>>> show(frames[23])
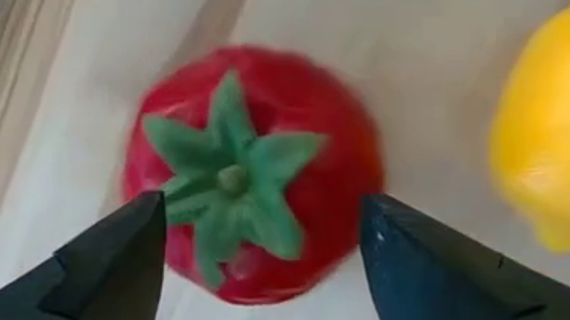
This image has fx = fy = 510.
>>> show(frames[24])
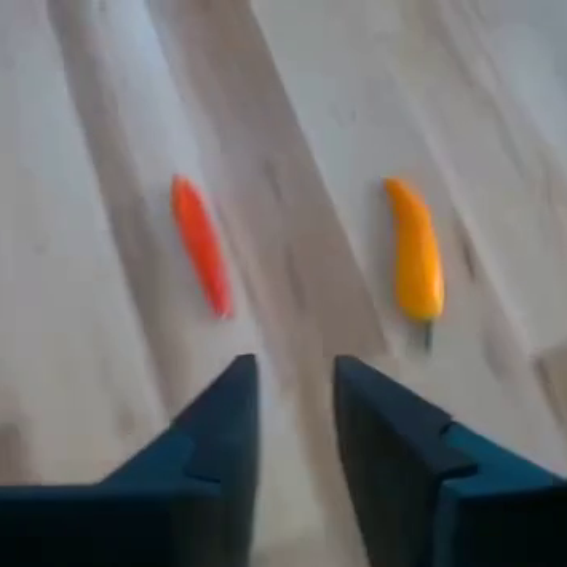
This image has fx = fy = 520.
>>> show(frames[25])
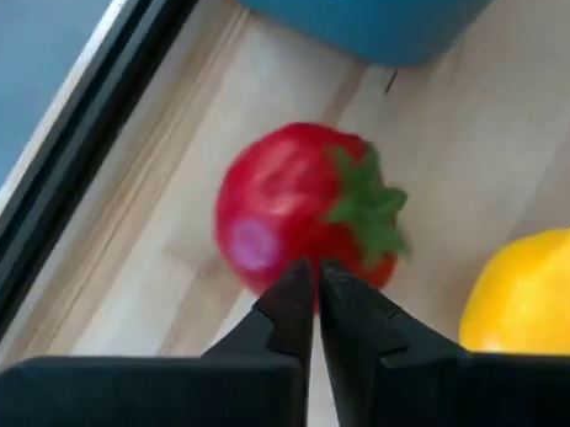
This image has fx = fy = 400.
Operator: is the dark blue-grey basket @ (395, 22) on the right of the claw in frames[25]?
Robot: yep
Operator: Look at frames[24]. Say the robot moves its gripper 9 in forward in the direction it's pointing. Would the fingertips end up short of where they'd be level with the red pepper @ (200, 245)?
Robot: nope
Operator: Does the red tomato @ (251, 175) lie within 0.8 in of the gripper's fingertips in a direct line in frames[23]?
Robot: yep
